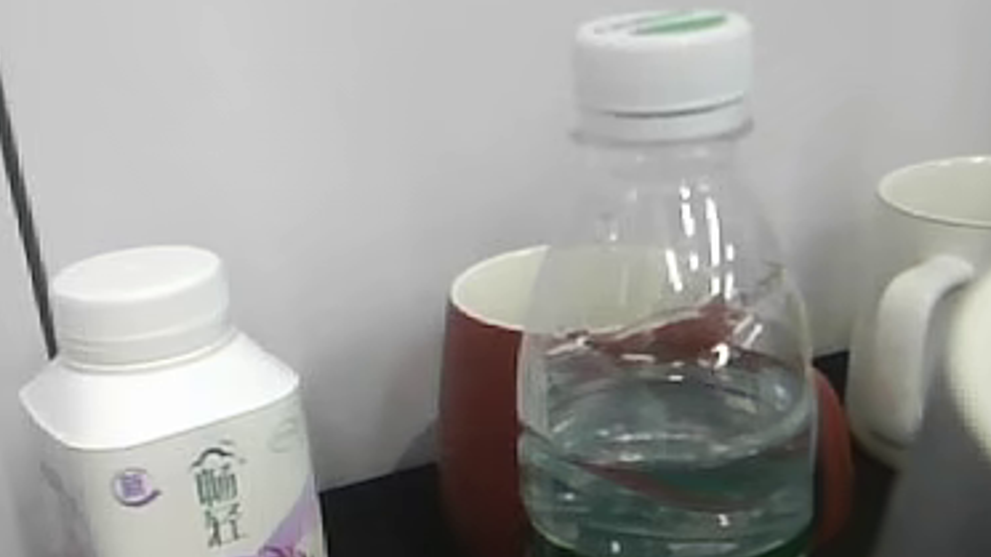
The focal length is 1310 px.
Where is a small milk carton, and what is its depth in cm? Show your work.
Pixel: (177, 451)
Opposite edges: (64, 543), (313, 483)
Size in the image = √((313 - 64)² + (543 - 483)²) = 256 px
True size ≈ 5.9 cm
Depth = focal length · true size / size in the image = 1310 · 5.9 / 256 = 30.2 cm
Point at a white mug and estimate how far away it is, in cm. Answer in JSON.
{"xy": [971, 230], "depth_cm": 39.3}
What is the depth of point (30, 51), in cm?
36.1
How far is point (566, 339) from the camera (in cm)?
24.6
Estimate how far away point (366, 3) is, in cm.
39.6
